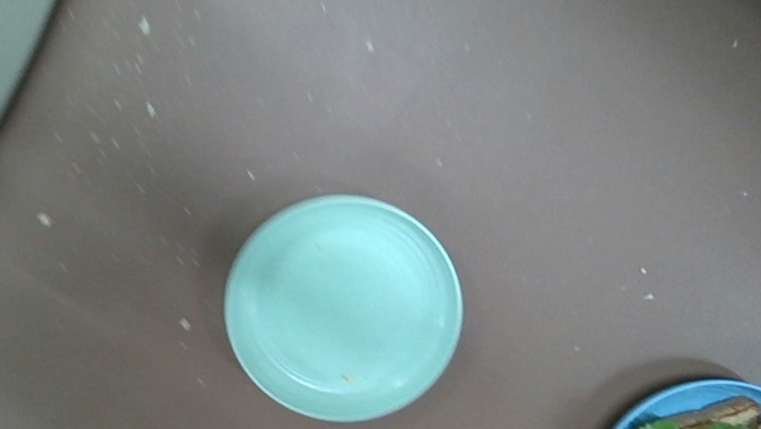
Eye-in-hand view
| the blue plate near (343, 297)_width | 20.2 centimetres |
| distance from camera to the blue plate near (343, 297) | 50.7 centimetres |
